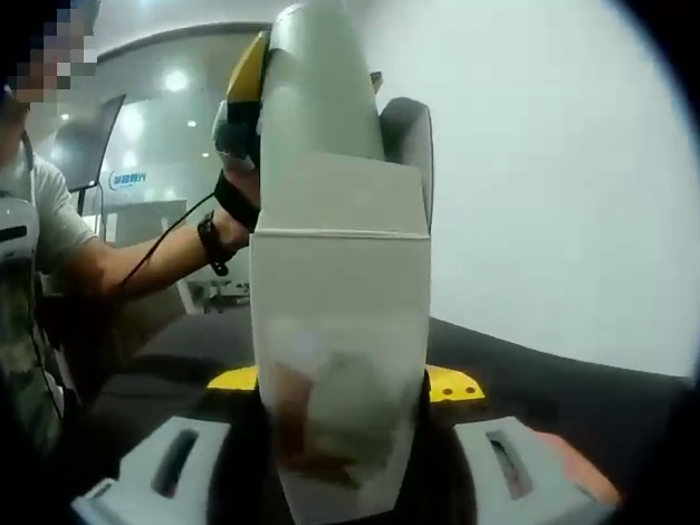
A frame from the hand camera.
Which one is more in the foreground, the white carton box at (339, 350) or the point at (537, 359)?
the white carton box at (339, 350)
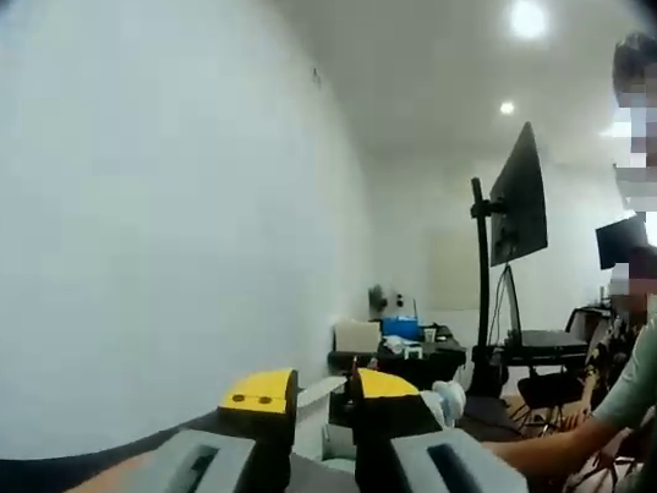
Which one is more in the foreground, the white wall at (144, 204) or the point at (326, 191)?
the white wall at (144, 204)
